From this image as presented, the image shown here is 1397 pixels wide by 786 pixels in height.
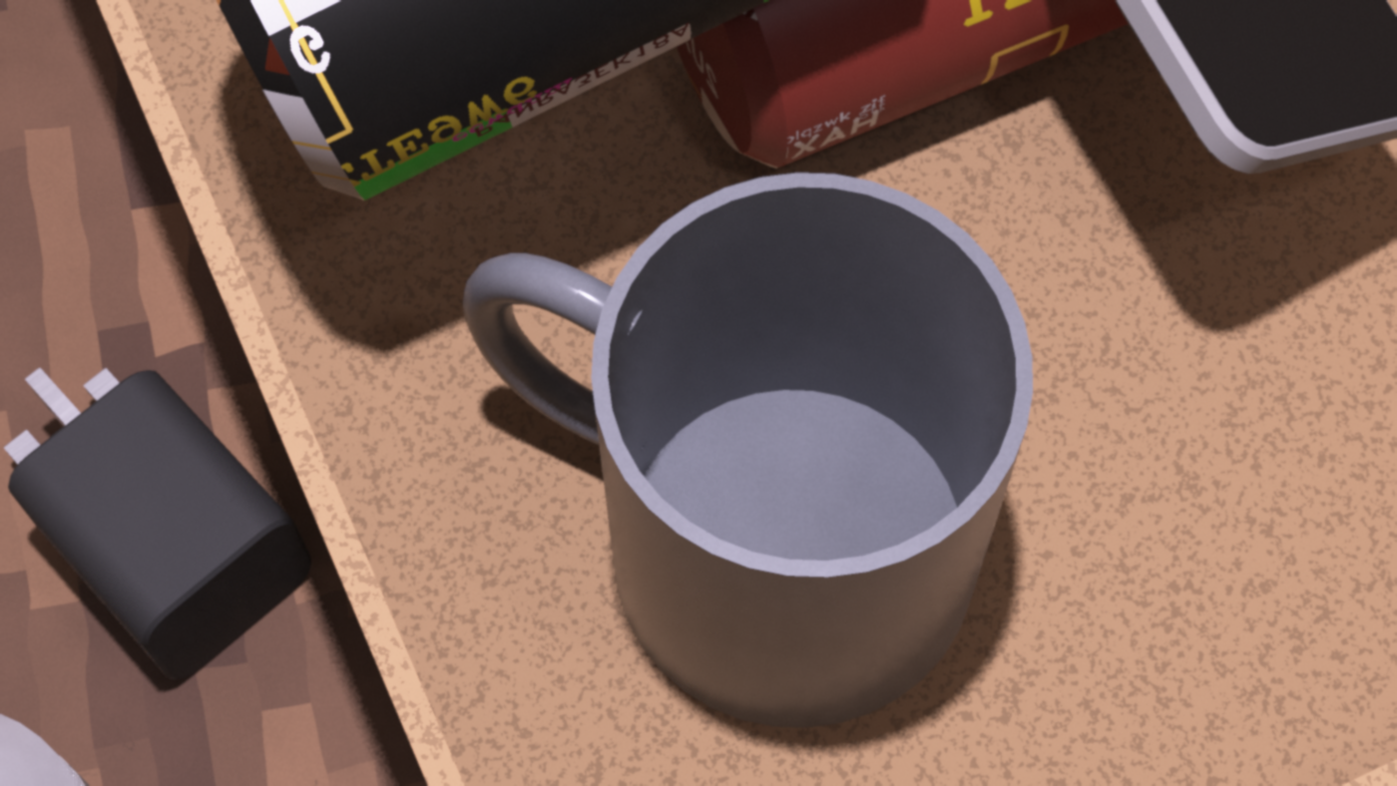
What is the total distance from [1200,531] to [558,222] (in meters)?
0.163

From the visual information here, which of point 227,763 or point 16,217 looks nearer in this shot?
point 227,763

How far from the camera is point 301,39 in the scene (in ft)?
1.394

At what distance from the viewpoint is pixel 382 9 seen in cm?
42.6

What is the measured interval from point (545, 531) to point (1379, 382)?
19.2 centimetres

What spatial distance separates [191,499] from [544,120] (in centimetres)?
13.4

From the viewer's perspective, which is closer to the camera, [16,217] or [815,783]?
[815,783]

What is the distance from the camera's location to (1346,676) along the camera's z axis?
1.653 ft

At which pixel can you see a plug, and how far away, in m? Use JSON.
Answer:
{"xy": [157, 518], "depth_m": 0.483}

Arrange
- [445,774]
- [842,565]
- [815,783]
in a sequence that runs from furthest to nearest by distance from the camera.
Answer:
1. [815,783]
2. [842,565]
3. [445,774]

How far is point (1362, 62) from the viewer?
0.482 m

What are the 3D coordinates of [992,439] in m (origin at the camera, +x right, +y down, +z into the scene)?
(0.058, 0.009, 0.460)

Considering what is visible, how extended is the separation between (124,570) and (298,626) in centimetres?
4.8

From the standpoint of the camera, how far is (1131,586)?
512 millimetres

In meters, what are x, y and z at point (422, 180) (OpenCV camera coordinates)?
(-0.065, -0.050, 0.553)

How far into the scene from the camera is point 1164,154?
1.820 feet

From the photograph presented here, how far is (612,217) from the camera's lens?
0.549 metres

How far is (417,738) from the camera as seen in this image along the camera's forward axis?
0.380 metres
